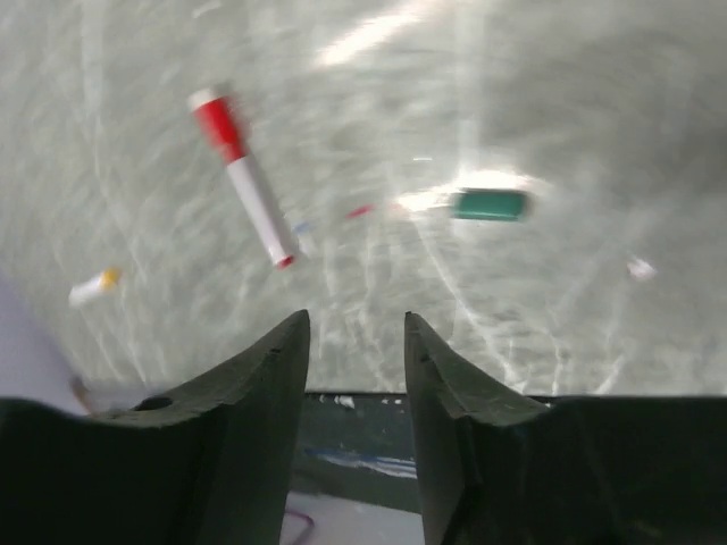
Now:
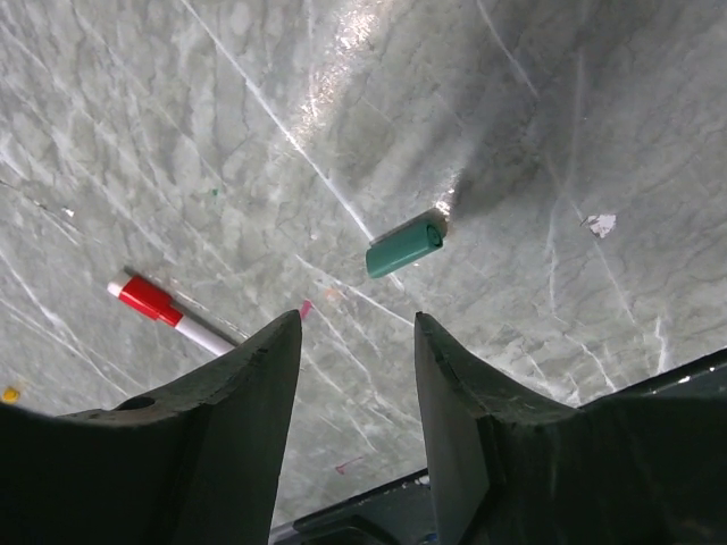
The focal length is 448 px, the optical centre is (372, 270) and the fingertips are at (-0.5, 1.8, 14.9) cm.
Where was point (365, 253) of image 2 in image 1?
[449, 193]
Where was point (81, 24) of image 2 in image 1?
out of view
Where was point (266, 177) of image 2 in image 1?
[419, 90]
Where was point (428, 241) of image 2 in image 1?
[511, 212]
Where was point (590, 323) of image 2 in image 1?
[575, 334]
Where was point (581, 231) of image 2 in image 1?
[620, 265]
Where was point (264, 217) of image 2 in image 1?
[391, 118]
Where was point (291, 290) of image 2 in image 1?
[359, 189]
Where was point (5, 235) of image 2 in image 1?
out of view
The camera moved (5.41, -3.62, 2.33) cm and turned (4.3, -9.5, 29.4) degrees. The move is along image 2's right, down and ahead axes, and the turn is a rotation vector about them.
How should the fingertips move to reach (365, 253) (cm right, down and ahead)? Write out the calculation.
Same point in image 1: (449, 193)
Lens distortion: small
Without the rotation = (449, 193) rotated by (-4.3, 9.5, -29.4) degrees = (482, 177)
Disparity in x = 482 - 365 = 117 px
Pixels from centre = 482 - 372 = 110 px
Depth = (focal length * move right - pixels from centre * move ahead) / disparity = (448 * 5.41 - 110 * 2.33) / 117 = (2423.68 - 256.3) / 117 = 2167.38 / 117 = 18.5 cm
Right of the camera = (x - centre x) * depth / focal length = (365 - 372) * 18.5 / 448 = -0.3 cm
Down from the camera = (y - centre y) * depth / focal length = (253 - 270) * 18.5 / 448 = -0.7 cm
From the fingertips = (right, down, depth) - fingertips = (-0.3, -0.7, 18.5) - (-0.5, 1.8, 14.9) = (0.2, -2.5, 3.6) cm
Is that point where the fingertips would close? no
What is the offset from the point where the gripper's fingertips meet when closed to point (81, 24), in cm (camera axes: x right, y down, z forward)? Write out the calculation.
Same point in image 1: out of view, so can't triangulate
Depth by eye: about 15.5 cm
Right of the camera: about -10.2 cm
Down from the camera: about -8.7 cm
From the fingertips = (right, down, depth) - fingertips = (-10.2, -8.7, 15.5) - (-0.5, 1.8, 14.9) = (-9.7, -10.5, 0.6) cm
Is that point where the fingertips would close? no
